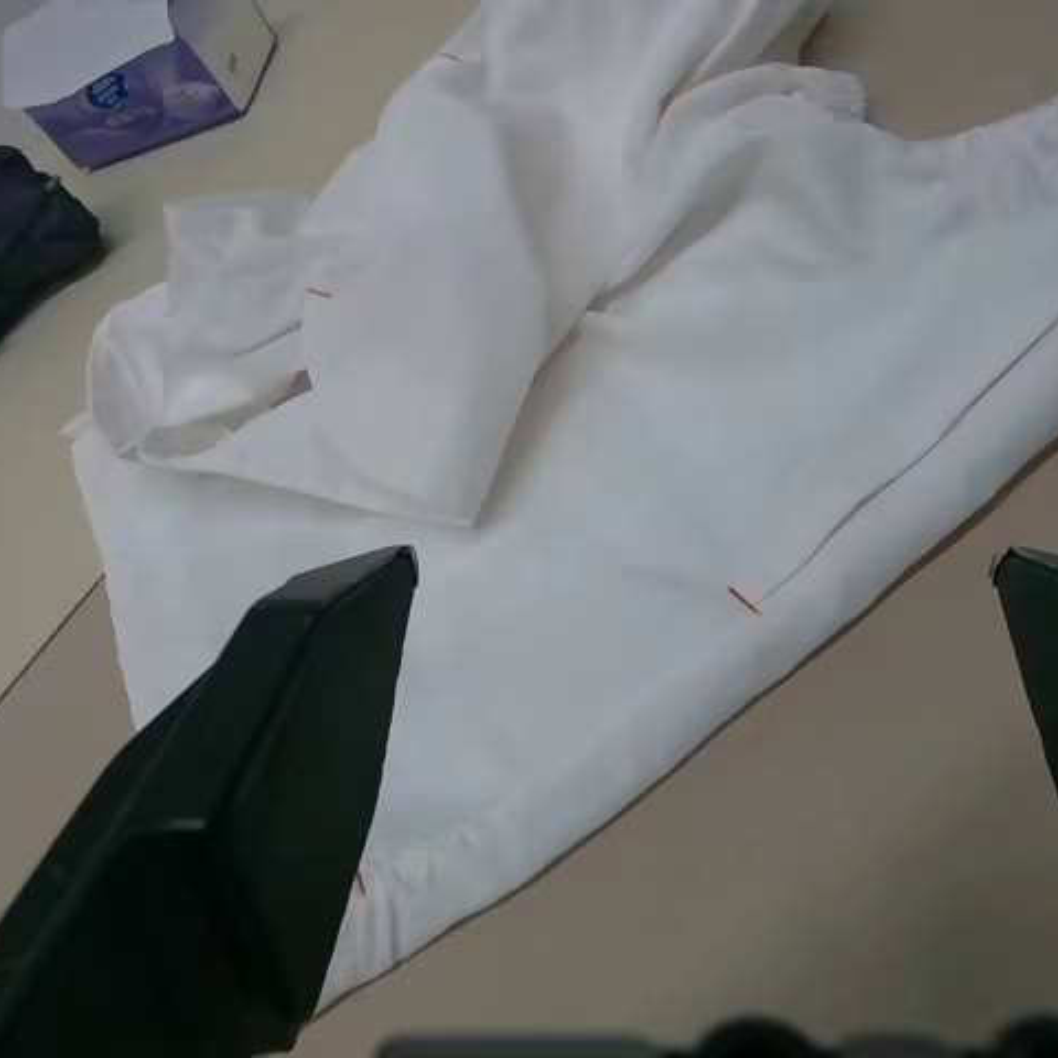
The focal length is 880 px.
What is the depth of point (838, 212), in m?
0.266
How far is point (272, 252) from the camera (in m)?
0.336
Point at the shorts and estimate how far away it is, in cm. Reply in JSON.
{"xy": [644, 395], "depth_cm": 25.2}
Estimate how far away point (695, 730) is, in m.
0.197
